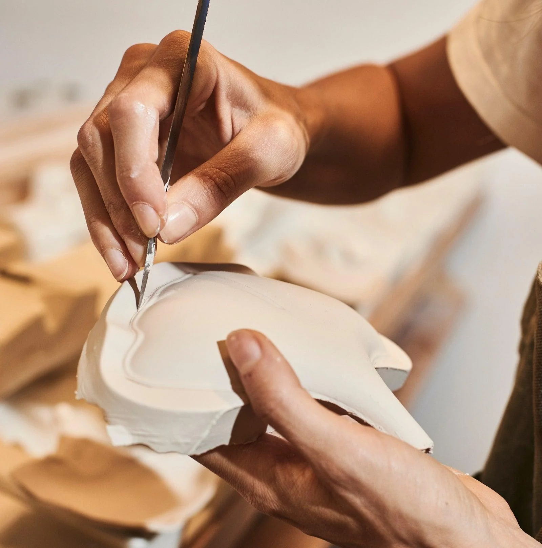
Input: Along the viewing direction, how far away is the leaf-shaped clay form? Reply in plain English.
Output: The distance from the camera to the leaf-shaped clay form comes out to 415 mm.
